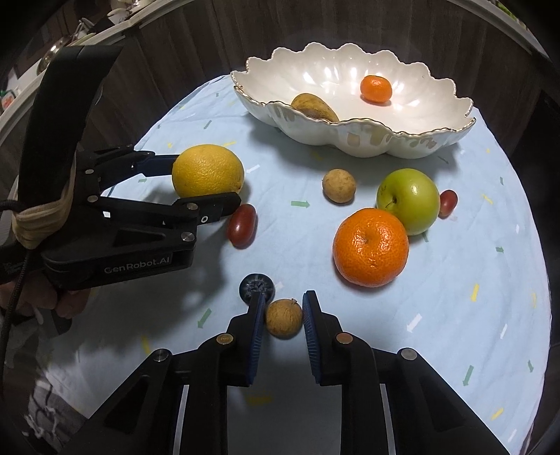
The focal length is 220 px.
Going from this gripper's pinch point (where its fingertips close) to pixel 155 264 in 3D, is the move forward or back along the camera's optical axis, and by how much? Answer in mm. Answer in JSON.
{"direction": "back", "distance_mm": 42}

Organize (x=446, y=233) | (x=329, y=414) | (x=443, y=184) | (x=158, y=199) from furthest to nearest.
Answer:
(x=158, y=199)
(x=443, y=184)
(x=446, y=233)
(x=329, y=414)

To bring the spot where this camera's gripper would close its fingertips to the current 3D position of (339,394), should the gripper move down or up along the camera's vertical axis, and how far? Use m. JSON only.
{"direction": "down", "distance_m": 0.053}

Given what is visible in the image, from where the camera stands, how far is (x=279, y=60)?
0.777ft

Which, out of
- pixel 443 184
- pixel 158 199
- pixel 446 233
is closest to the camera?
pixel 446 233

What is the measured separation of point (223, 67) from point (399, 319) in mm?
808

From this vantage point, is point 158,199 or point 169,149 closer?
point 158,199

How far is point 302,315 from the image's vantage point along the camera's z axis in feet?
0.375

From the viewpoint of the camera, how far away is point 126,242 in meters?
0.081

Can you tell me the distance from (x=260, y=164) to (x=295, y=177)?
39 millimetres

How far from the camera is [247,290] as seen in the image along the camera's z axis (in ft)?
0.423

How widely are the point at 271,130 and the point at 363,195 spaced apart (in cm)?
13.1

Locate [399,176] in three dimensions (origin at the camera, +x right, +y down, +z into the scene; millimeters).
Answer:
(77, -43, 124)

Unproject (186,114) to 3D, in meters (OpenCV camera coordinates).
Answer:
(-0.151, -0.198, 0.270)

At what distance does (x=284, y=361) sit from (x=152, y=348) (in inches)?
3.77

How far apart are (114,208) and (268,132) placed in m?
0.184

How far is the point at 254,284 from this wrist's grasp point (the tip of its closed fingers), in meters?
0.021

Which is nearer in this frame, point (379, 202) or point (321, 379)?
point (321, 379)

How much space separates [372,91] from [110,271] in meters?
0.312

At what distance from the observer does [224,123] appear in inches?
9.50

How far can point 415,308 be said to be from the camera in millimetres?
118

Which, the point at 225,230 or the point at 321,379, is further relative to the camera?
the point at 225,230

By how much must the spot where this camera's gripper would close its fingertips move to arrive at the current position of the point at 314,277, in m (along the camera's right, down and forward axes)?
(0.019, -0.013, 0.009)

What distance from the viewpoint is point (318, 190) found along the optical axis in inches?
6.83

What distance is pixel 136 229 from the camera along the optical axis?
8.3 cm

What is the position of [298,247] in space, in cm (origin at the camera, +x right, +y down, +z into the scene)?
(1.1, 0.4, 15.1)

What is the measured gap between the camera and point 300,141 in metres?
0.174
